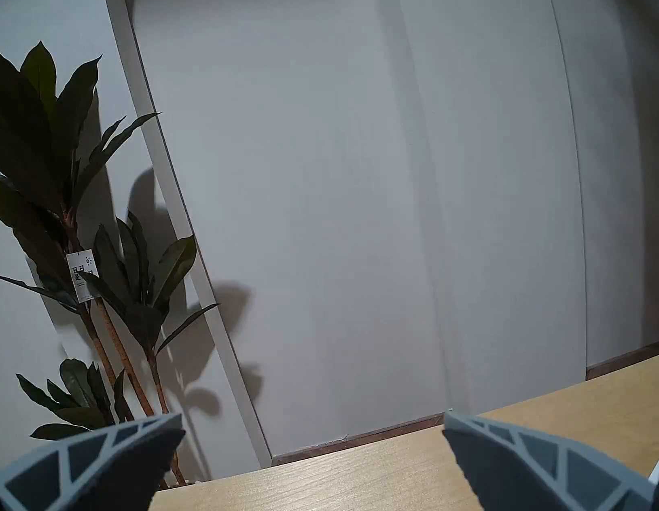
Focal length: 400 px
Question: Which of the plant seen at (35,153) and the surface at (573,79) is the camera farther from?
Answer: The surface at (573,79)

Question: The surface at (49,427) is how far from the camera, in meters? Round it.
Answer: 0.84 m

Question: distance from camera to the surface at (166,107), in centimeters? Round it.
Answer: 128 cm

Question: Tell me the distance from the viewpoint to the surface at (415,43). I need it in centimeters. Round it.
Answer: 114 cm

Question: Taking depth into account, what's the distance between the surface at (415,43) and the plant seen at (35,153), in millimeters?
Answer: 1025 mm

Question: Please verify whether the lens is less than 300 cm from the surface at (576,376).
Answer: Yes

